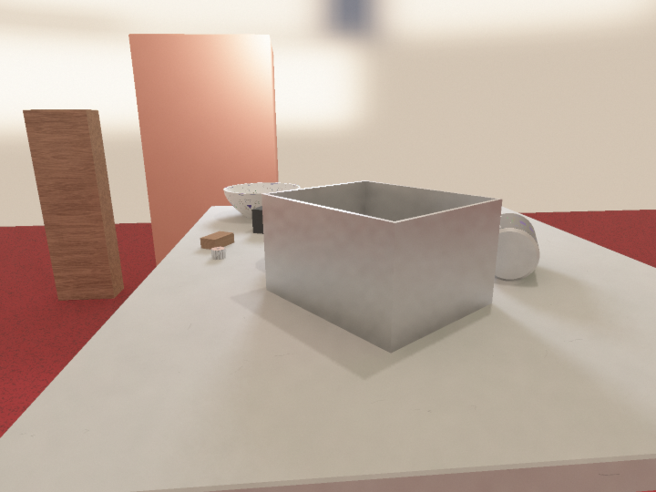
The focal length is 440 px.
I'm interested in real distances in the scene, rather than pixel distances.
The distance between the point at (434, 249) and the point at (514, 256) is 21.2 cm.
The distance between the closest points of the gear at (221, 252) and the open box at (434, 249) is 15.9 cm.
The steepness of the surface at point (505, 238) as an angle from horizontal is 90 deg.
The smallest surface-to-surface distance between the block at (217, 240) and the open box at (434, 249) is 21.3 cm.
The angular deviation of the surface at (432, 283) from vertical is 0 deg.
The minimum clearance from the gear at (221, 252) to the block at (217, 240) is 3.5 cm.
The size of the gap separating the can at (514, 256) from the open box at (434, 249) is 6.4 cm.
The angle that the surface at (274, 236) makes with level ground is 90 deg.
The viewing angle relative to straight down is 74 deg.
